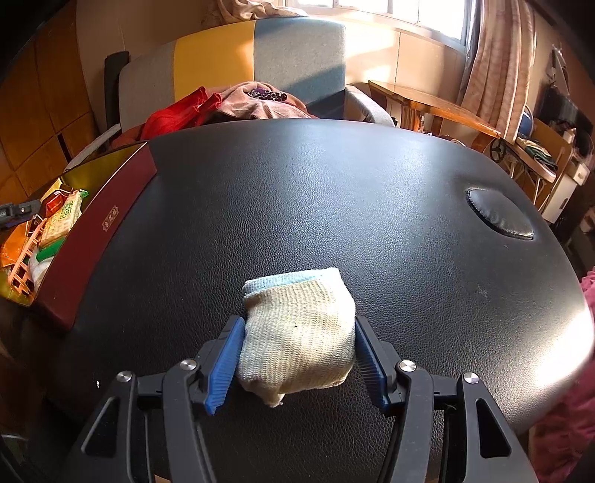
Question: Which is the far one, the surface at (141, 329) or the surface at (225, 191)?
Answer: The surface at (225, 191).

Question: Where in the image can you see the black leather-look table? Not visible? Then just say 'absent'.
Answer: (334, 193)

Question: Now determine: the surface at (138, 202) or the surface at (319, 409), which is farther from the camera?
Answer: The surface at (138, 202).

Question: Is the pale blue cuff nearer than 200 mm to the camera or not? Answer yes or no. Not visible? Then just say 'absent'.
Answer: Yes.

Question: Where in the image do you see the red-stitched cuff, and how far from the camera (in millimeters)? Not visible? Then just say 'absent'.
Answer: absent

